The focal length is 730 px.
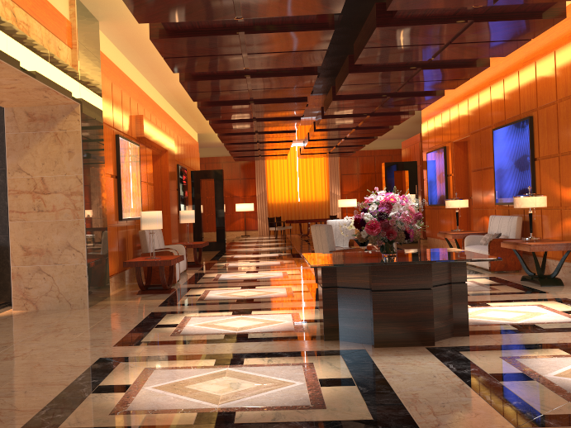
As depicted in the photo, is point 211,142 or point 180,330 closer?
point 180,330

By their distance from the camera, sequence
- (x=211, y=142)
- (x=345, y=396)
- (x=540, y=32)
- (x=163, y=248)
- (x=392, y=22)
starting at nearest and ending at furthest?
(x=345, y=396) → (x=392, y=22) → (x=540, y=32) → (x=163, y=248) → (x=211, y=142)

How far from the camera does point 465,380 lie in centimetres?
514

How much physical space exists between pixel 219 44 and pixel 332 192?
25.1m

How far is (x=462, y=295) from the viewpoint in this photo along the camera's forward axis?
6797 millimetres

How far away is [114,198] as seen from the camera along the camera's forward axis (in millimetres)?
11804

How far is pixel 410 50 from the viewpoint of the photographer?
32.8 ft

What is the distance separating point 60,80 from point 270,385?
525cm

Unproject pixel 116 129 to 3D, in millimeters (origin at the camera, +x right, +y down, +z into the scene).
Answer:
(-2876, -1439, 12265)

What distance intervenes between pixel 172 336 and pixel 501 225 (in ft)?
25.8

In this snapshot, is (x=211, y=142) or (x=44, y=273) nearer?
(x=44, y=273)

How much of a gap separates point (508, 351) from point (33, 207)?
6.39m

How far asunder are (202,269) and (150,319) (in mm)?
6943

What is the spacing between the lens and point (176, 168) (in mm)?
20204

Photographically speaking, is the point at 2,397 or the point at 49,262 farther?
the point at 49,262

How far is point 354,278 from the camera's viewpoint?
663 centimetres

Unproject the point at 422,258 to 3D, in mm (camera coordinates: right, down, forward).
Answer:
(1203, 389, 6551)

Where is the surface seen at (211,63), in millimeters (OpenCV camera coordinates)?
(-1031, -2087, 10079)

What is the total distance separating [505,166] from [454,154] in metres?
4.05

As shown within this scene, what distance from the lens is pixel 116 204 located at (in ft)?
39.4

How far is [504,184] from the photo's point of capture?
1376 cm

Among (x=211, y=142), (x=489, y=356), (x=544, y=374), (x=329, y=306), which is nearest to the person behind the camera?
(x=544, y=374)

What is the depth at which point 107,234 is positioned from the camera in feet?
35.8
